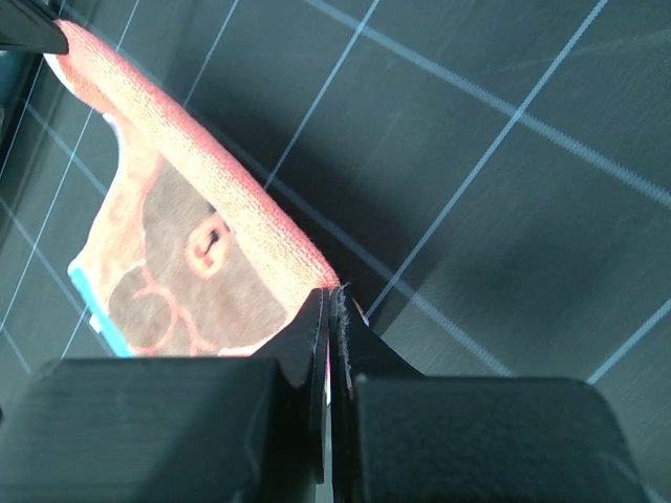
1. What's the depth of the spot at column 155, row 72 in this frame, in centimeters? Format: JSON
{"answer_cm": 33.0}
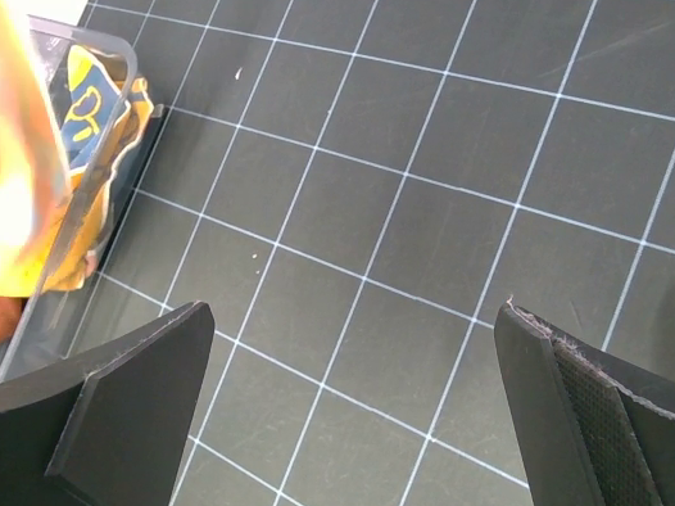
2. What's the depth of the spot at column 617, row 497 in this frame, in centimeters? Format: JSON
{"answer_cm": 7.8}
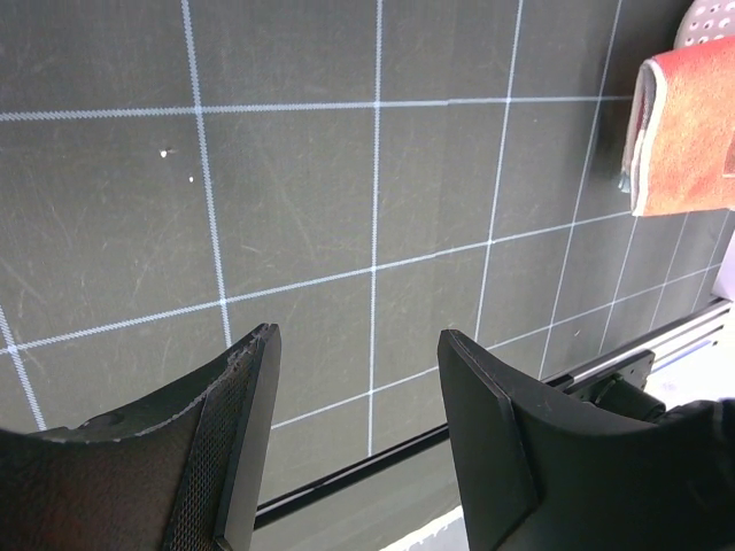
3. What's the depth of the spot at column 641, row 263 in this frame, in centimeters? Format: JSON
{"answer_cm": 50.5}
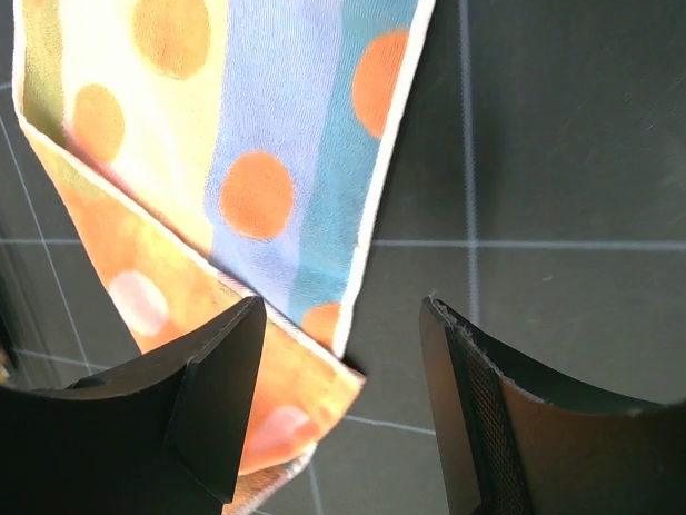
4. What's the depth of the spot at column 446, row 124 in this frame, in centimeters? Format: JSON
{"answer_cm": 18.2}
